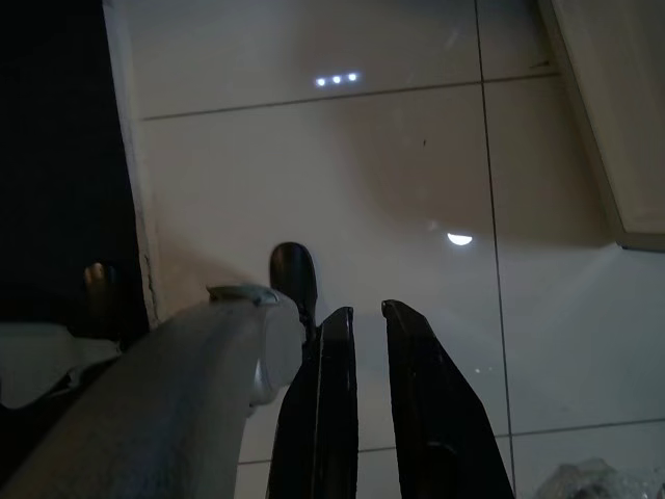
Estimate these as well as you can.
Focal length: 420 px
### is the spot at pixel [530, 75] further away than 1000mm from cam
No.

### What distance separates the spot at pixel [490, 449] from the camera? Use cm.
6.6

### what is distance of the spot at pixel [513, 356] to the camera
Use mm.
652

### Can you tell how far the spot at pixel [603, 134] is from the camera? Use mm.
516

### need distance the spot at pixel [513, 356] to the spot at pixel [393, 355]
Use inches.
25.3

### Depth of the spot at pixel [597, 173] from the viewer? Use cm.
53.7

